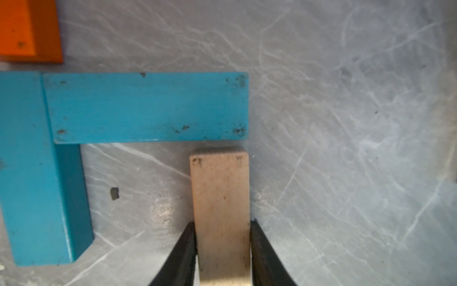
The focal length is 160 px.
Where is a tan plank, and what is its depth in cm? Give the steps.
Position in the image: (219, 166)
Opposite edges: (194, 217), (249, 216)
Size in the image = sqrt((249 - 194)^2 + (217 - 216)^2) = 55 px
Real size ≈ 2.9 cm
Distance from the camera = focal length * real size / size in the image = 160 * 2.9 / 55 = 8.4 cm
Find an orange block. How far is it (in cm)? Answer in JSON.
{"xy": [40, 38], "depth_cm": 7.0}
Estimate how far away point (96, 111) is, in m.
0.07
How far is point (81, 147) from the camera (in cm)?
8.8
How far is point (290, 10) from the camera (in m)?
0.08
